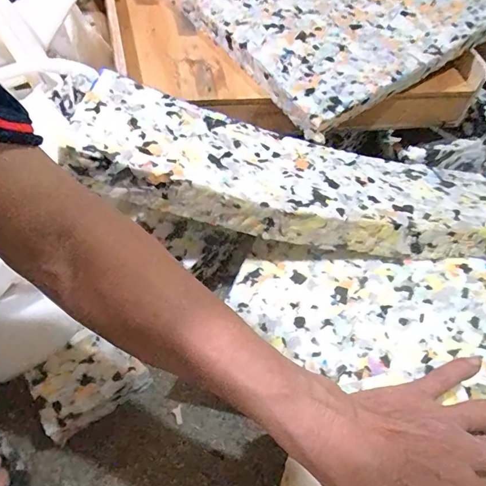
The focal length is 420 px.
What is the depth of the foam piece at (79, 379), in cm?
42.5
